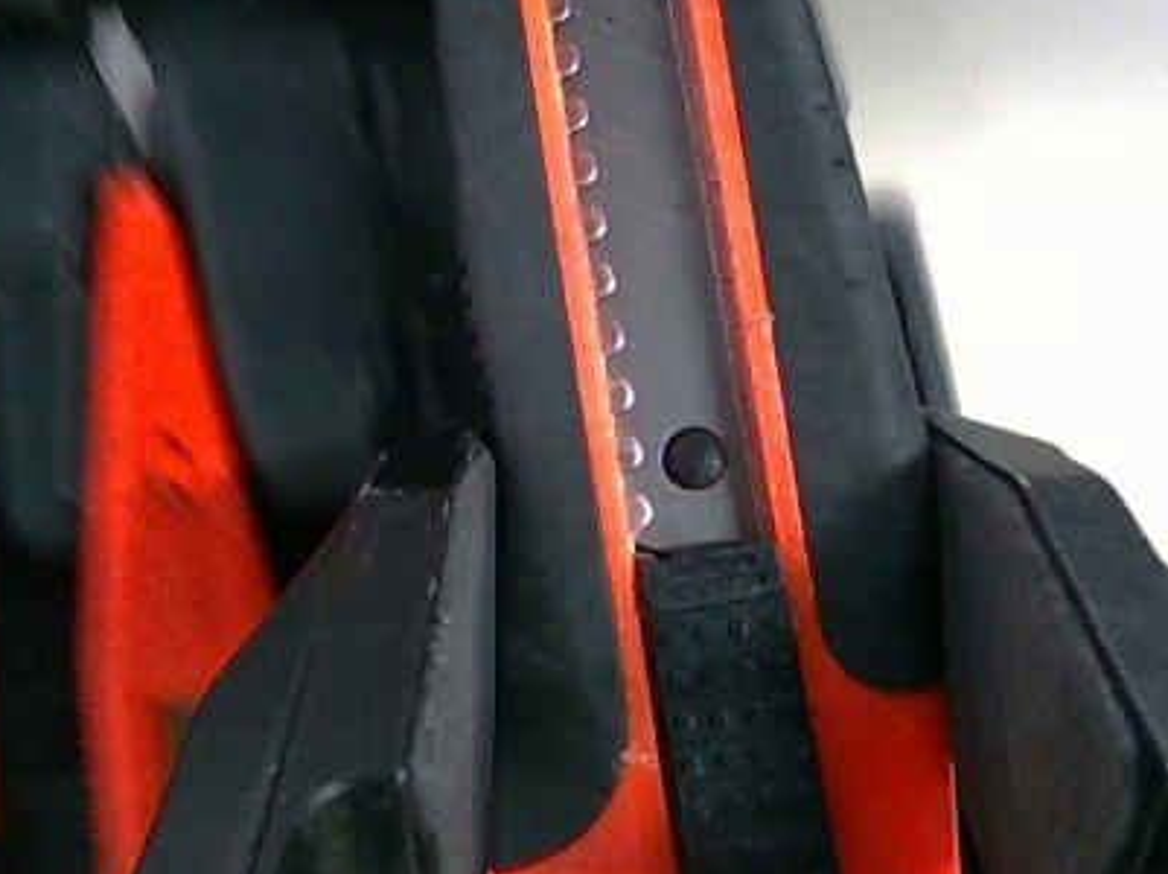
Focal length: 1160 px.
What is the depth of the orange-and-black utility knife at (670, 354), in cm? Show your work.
Actual size: about 3.5 cm
Edges: (483, 366), (899, 340)
Apparent size = sqrt((899 - 483)^2 + (366 - 340)^2) = 417 px
Depth = focal length * actual size / apparent size = 1160 * 3.5 / 417 = 9.7 cm
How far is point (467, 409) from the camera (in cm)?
11.1
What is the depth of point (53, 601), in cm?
11.2
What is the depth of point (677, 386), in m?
0.097
